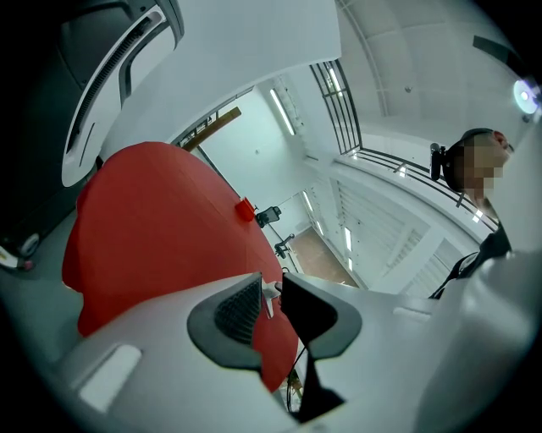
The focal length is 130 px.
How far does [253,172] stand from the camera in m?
3.688

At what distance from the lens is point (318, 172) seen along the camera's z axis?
390.2cm

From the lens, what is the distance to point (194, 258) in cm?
26.8

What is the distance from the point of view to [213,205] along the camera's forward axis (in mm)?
503

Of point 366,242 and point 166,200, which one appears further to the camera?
point 366,242

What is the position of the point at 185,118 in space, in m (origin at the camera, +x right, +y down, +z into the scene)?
(-0.534, -0.583, 0.577)

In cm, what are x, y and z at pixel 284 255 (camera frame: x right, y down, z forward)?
(40.8, 151.4, 450.7)

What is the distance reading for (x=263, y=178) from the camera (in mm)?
3894

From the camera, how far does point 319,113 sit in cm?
214.8

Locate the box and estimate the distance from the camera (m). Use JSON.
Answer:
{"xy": [245, 210], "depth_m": 0.755}

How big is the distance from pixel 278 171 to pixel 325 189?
1689mm

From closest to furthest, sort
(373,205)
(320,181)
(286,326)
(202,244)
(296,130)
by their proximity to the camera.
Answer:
(202,244)
(286,326)
(373,205)
(296,130)
(320,181)

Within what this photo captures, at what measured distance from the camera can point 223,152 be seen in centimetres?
313.6

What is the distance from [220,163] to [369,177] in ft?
11.575

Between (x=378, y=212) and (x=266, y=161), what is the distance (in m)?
3.161

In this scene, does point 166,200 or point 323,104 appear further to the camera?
point 323,104

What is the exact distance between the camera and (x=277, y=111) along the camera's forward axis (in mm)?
2888

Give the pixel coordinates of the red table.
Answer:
(152,227)

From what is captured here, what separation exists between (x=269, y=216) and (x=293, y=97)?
2.985m
